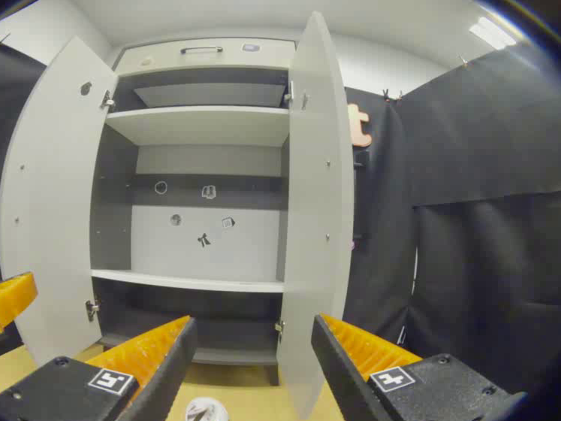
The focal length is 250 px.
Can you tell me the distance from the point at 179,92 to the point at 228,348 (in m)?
0.84

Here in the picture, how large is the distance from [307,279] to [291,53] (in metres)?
0.64

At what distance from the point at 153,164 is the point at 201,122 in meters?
0.28

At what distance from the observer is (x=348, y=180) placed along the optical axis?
250 mm

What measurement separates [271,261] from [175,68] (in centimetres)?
71.1

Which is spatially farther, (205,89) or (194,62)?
(205,89)

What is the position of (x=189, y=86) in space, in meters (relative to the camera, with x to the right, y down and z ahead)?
(-0.254, -0.431, 0.594)

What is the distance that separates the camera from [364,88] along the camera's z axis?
4.013 feet

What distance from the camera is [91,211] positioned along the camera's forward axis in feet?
1.44

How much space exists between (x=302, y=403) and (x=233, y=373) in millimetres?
344

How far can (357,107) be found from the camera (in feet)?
3.83

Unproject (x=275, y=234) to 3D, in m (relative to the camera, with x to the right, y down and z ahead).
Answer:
(-0.016, 0.087, 0.759)

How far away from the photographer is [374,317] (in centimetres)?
104.8

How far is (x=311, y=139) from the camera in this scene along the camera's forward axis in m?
0.36

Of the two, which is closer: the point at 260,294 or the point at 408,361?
the point at 408,361

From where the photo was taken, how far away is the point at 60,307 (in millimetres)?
273

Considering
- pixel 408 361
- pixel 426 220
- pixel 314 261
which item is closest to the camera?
pixel 408 361

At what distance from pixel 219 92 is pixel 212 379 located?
0.93 meters

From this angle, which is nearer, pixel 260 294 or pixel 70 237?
pixel 70 237

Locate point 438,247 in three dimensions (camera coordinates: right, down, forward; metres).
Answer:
(0.747, 0.175, 0.928)

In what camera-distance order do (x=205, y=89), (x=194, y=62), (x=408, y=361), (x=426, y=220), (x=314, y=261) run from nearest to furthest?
1. (x=408, y=361)
2. (x=314, y=261)
3. (x=194, y=62)
4. (x=205, y=89)
5. (x=426, y=220)

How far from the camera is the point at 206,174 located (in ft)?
2.46

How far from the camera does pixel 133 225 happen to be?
2.275ft
